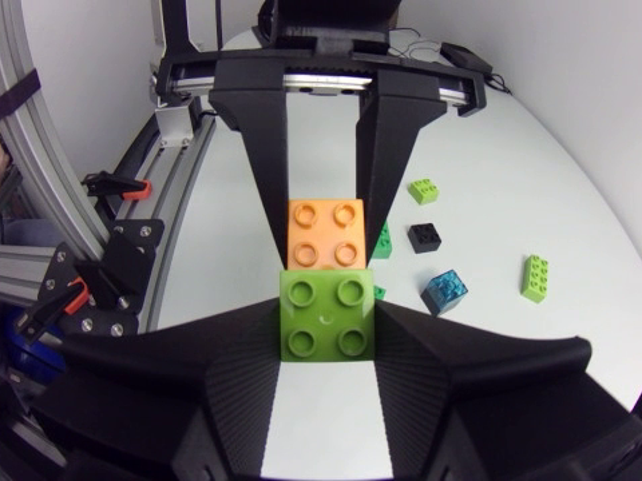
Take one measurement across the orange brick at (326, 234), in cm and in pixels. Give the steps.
Physical size ≈ 3.0 cm
Endpoints: (288, 234), (364, 234)
Size in pixels = 364 - 288 = 76 px
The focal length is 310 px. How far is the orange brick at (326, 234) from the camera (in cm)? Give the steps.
Depth = focal length · physical size / size in pixels = 310 · 3.0 / 76 = 12.2 cm
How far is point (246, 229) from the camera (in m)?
0.369
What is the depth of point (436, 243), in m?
0.359
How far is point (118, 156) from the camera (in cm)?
144.0
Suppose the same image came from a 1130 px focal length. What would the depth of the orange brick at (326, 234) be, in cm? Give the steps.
Depth = focal length · physical size / size in pixels = 1130 · 3.0 / 76 = 44.6 cm
